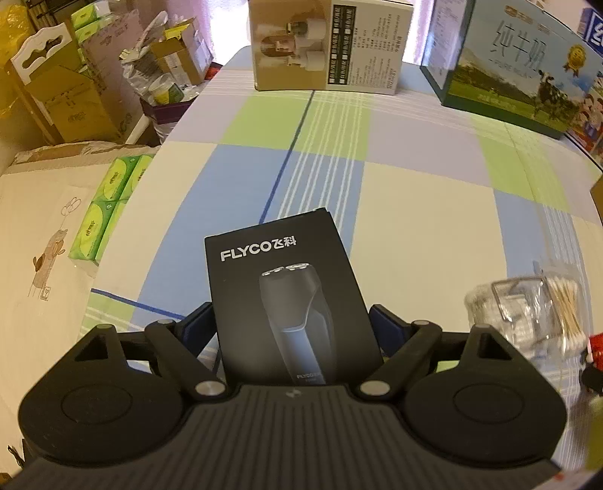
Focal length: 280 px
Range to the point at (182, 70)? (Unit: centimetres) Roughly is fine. around 68 centimetres
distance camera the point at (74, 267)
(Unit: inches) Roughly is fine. around 20 inches
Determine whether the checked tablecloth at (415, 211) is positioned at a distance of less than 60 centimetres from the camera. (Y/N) Y
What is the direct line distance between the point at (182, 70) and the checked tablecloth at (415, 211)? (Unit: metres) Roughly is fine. around 0.79 metres
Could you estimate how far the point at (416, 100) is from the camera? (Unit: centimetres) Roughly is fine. around 32 centimetres
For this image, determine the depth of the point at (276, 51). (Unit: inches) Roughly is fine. around 11 inches
